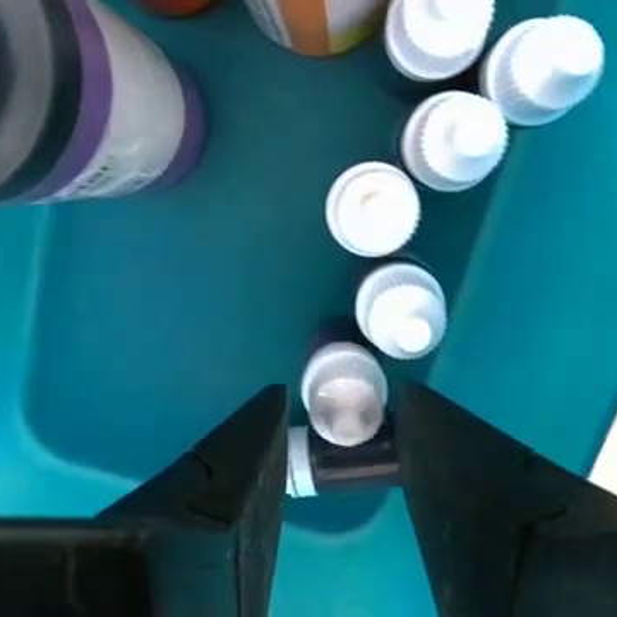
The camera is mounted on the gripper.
In this image, is the larger purple-banded bottle at column 0, row 95 less than 20cm from the tips of the fingers?
Yes
If I'm looking through this camera, how far away is the tiny white-capped food coloring bottle at column 341, row 393? Use cm.
11
